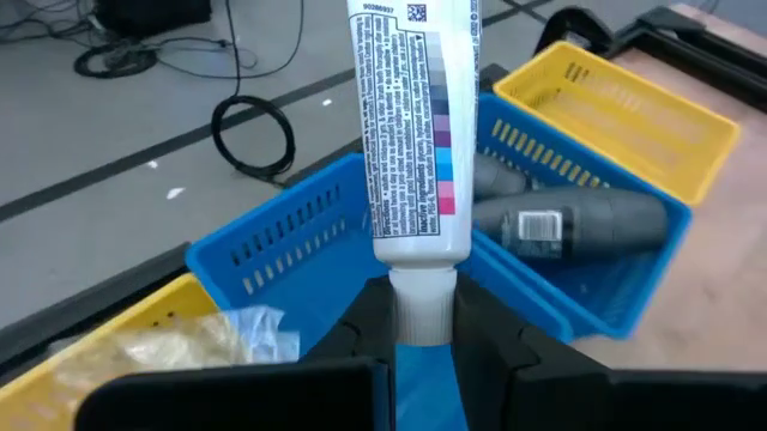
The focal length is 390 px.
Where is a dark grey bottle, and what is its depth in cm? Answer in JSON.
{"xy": [575, 224], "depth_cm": 20.9}
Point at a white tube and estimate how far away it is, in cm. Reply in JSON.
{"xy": [408, 132], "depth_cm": 9.0}
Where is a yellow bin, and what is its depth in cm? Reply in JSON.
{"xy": [623, 108], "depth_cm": 32.5}
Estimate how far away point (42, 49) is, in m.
1.732
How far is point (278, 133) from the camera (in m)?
1.502
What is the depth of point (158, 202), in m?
1.281
